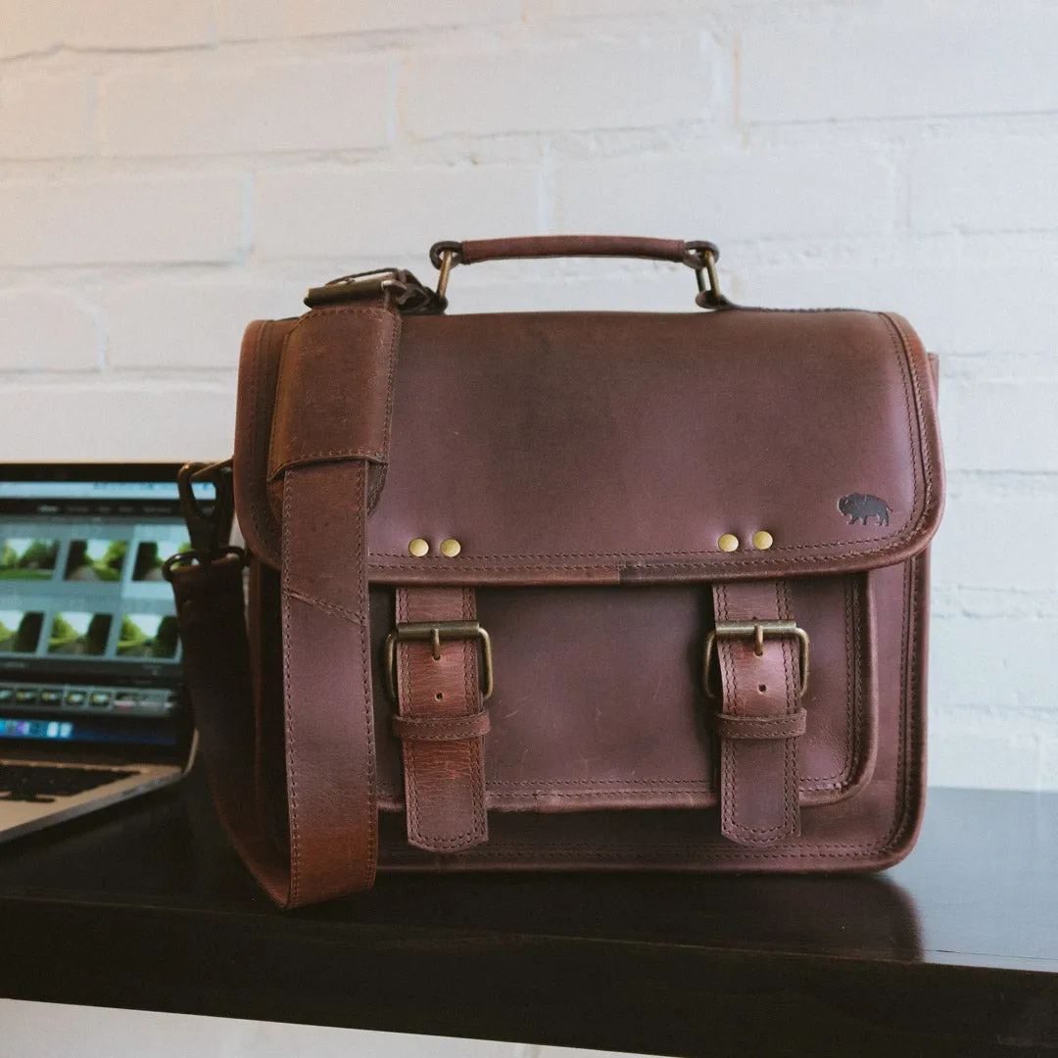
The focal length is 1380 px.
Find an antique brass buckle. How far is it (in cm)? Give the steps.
Location: (378, 287)
Edges: (312, 288), (442, 296)
Apparent size = √((442 - 312)² + (296 - 288)²) = 130 px
True size ≈ 6.9 cm
Distance = focal length · true size / apparent size = 1380 · 6.9 / 130 = 73.2 cm
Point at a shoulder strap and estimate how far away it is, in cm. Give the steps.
Location: (305, 625)
Edges: (283, 904), (330, 312)
Apparent size = √((330 - 283)² + (904 - 312)²) = 594 px
True size ≈ 27.5 cm
Distance = focal length · true size / apparent size = 1380 · 27.5 / 594 = 63.9 cm
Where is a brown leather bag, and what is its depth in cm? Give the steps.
Location: (567, 586)
Edges: (181, 618), (927, 554)
Apparent size = √((927 - 181)² + (618 - 554)²) = 749 px
True size ≈ 36.1 cm
Distance = focal length · true size / apparent size = 1380 · 36.1 / 749 = 66.5 cm
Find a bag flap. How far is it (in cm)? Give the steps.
Location: (638, 447)
Edges: (241, 452), (935, 441)
Apparent size = √((935 - 241)² + (452 - 441)²) = 694 px
True size ≈ 33.8 cm
Distance = focal length · true size / apparent size = 1380 · 33.8 / 694 = 67.2 cm
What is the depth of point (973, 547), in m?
0.852
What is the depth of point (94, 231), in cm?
94.3
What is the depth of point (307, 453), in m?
0.648
